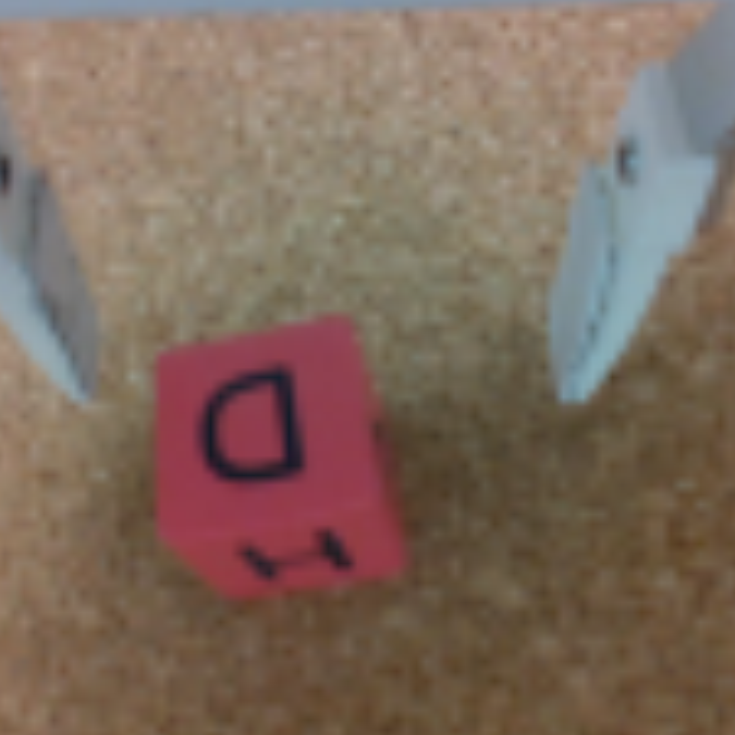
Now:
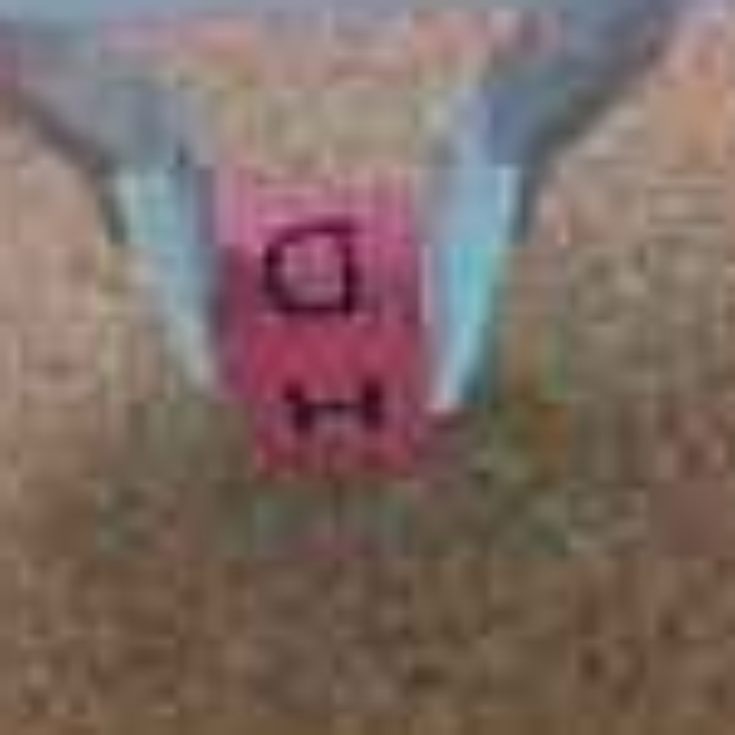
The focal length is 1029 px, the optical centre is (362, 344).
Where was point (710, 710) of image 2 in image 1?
out of view
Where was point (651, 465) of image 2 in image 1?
[657, 593]
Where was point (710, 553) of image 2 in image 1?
[717, 695]
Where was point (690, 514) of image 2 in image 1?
[697, 649]
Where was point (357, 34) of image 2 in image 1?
[359, 109]
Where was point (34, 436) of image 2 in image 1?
[23, 552]
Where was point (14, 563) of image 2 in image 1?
[0, 690]
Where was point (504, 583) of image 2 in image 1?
[496, 723]
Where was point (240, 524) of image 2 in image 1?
[224, 651]
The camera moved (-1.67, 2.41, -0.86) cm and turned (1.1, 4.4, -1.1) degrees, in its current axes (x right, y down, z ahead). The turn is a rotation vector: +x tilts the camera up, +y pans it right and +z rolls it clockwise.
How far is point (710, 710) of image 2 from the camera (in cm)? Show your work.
Match in image 1: out of view, so can't triangulate
Estimated depth ≈ 16.4 cm
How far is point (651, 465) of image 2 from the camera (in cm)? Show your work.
Match in image 1: (657, 593)
Lens distortion: small
Without the rotation = (657, 593) rotated by (-1.1, -4.4, 1.1) degrees = (569, 614)
Parallax in y = 614 − 465 = 149 px
Pixels from centre = 614 − 344 = 270 px
Depth = (focal length × move down − pixels from centre × move ahead) / parallax = (1029 × 2.41 − 270 × (-0.86)) / 149 = (2479.89 − (-232.2)) / 149 = 2712.09 / 149 = 18.2 cm
